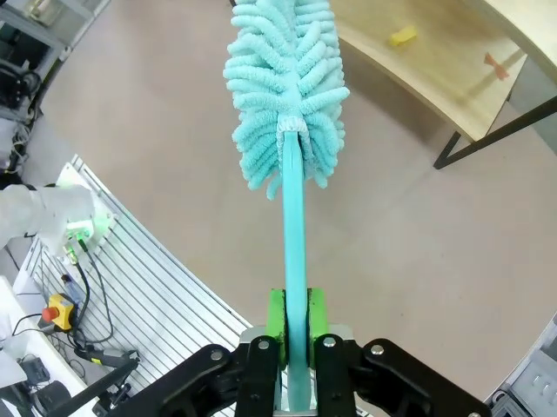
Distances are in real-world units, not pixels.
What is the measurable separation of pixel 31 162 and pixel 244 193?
1.96 meters

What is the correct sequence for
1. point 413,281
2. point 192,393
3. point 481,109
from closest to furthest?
point 192,393
point 481,109
point 413,281

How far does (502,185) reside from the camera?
40.4 cm

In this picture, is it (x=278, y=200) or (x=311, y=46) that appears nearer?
(x=311, y=46)

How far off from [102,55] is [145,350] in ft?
2.38

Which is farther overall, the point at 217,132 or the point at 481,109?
the point at 217,132

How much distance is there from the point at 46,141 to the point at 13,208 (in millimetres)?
1539

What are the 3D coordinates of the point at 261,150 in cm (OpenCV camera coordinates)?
(-0.4, -3.1, 14.5)

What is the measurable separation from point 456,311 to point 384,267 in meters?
0.15

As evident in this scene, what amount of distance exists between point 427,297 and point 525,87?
15.86 inches

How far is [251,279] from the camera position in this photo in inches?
20.57

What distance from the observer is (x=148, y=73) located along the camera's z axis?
569 mm

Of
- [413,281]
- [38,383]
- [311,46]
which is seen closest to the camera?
[311,46]

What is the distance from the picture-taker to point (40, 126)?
1.67 m

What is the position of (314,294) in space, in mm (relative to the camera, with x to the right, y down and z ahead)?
(19, 33, 132)

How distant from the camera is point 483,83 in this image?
0.889ft

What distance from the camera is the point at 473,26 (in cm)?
26.8

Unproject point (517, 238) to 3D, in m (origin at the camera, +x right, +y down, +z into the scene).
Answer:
(0.396, 0.034, 0.398)

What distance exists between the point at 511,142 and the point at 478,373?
0.39m

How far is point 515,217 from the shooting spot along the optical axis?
0.40m

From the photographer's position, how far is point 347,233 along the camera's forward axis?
1.570 ft

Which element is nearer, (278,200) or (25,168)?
(278,200)

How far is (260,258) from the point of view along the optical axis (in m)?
0.52
